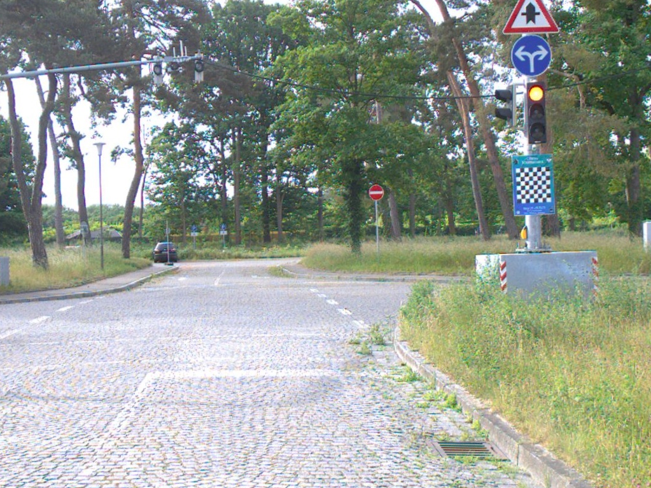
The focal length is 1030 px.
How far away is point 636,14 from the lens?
4603 centimetres

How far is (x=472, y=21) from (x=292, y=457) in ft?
127

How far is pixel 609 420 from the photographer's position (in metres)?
6.75

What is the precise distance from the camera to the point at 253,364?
12496 millimetres

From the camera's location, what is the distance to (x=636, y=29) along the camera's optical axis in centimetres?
4615

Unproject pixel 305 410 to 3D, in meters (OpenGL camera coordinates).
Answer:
(-0.18, -1.41, -9.16)

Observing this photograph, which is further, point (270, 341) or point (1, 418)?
point (270, 341)

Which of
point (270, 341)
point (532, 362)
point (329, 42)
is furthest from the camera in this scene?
point (329, 42)

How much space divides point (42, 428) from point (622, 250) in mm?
28773

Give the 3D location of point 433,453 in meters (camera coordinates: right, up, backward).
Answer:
(0.78, -1.46, -7.55)

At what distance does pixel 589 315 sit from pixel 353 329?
4812 mm

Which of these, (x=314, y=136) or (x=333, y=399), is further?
(x=314, y=136)

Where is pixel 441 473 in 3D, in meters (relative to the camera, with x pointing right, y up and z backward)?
(0.77, -1.47, -6.94)

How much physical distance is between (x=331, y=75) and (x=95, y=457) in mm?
39328

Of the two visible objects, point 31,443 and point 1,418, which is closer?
point 31,443

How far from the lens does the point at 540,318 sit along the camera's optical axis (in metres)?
11.8

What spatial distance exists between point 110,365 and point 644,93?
1482 inches

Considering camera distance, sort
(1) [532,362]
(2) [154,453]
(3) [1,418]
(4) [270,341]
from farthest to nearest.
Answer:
1. (4) [270,341]
2. (1) [532,362]
3. (3) [1,418]
4. (2) [154,453]

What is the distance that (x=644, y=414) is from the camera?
6.89m

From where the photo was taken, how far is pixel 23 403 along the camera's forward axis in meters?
9.91

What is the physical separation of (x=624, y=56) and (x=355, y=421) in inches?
1414

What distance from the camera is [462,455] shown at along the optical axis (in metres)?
7.84

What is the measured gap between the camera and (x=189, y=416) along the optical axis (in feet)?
29.1
